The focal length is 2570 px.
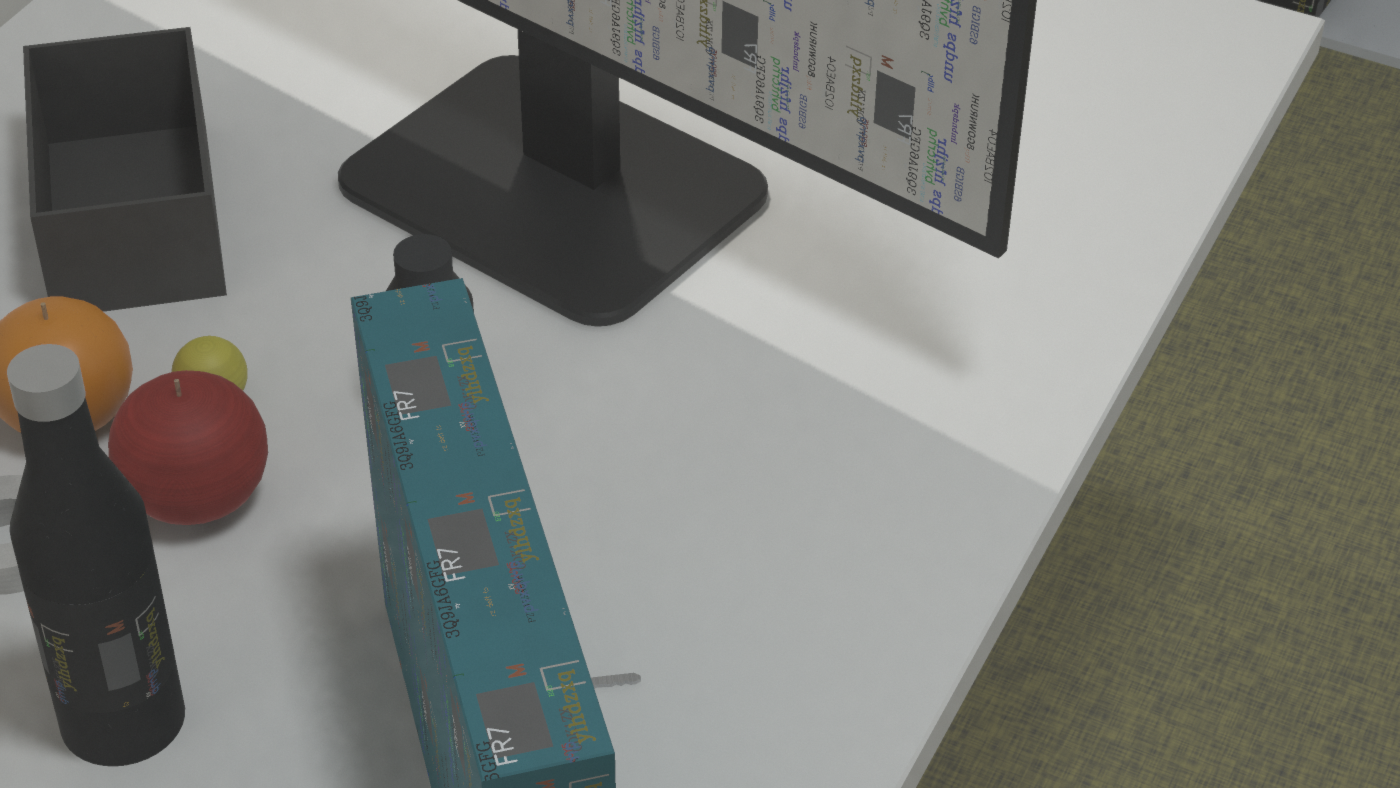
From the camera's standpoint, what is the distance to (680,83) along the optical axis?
4.616 ft

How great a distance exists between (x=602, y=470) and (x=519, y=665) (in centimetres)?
37.6

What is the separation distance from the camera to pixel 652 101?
160.5 cm

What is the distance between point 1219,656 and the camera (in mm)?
2353

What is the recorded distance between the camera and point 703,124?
1589mm

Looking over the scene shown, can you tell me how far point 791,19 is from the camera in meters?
1.324

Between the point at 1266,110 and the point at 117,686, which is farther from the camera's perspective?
the point at 1266,110

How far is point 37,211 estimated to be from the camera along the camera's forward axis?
1.415 metres

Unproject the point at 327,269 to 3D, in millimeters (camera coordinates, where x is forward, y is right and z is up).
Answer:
(1486, -215, 72)

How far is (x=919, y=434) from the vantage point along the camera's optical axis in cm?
139.2

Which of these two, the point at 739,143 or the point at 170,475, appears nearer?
the point at 170,475

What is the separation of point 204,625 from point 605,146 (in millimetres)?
396

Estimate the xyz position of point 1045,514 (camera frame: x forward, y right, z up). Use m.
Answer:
(1.349, 0.181, -0.063)

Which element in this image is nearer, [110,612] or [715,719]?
[110,612]

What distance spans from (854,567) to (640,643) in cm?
12.1

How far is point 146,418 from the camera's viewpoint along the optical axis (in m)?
1.294

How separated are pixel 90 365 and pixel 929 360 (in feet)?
1.495
